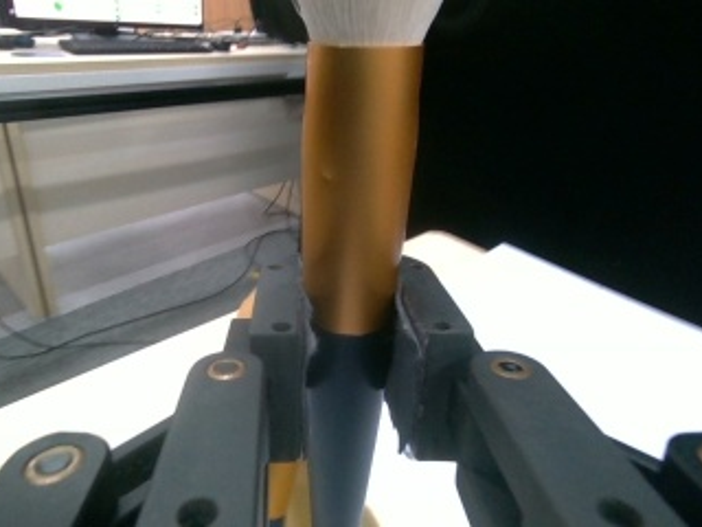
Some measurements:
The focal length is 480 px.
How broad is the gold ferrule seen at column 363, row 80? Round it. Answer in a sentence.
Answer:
The gold ferrule seen at column 363, row 80 is roughly 2 cm across.
